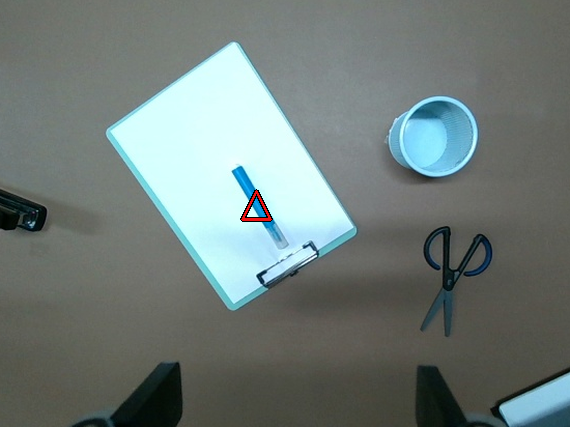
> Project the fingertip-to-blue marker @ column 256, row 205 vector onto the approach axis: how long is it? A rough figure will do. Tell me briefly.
396 millimeters ahead.
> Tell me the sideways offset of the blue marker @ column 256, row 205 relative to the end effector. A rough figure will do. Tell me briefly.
I'd say 85 millimeters to the left.
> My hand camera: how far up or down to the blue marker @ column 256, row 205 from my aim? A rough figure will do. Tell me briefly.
47 millimeters up.
